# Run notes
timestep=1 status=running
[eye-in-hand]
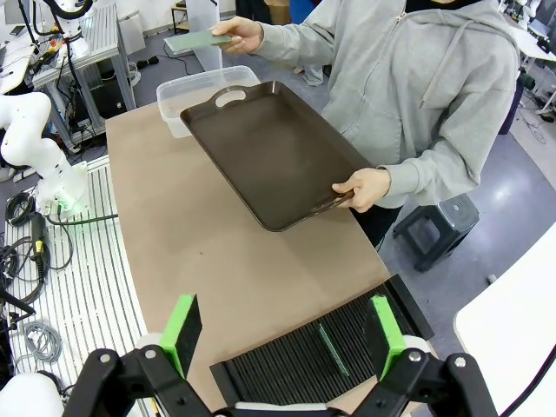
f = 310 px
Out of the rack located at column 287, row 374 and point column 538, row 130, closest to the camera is the rack located at column 287, row 374.
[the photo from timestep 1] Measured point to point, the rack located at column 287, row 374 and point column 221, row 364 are 14.0 cm apart.
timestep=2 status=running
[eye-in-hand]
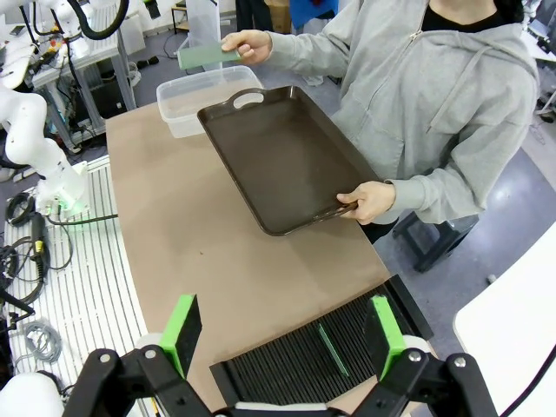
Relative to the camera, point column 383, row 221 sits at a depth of 88.7 cm.
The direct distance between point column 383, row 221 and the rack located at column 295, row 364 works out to 49.2 cm.
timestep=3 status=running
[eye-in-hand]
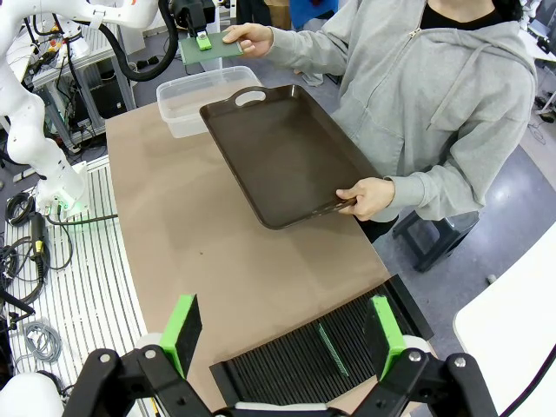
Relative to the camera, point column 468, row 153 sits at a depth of 55.4 cm.
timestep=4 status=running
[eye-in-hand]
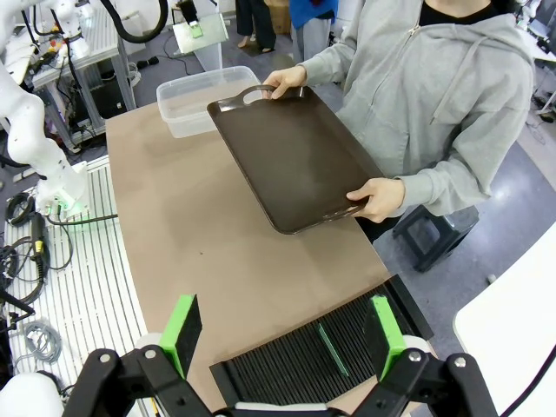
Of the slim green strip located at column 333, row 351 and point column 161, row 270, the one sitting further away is point column 161, row 270.
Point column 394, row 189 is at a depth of 58.2 cm.
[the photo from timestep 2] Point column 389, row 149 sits 68.1 cm from the camera.
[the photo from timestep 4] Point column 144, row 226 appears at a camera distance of 77.3 cm.
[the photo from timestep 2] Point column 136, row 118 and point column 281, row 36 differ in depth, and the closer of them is point column 281, row 36.
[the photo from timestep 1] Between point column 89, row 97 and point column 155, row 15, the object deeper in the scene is point column 155, row 15.
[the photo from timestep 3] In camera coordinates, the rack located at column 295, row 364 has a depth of 61.2 cm.
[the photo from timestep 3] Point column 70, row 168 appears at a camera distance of 88.2 cm.
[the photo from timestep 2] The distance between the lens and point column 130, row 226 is 77.1 cm.
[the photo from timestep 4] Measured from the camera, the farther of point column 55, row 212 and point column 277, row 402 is point column 55, row 212.
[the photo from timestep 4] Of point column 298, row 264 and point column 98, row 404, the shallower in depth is point column 98, row 404.
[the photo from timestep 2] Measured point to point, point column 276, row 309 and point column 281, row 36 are 65.2 cm apart.
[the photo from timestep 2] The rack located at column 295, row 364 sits 61.3 cm from the camera.
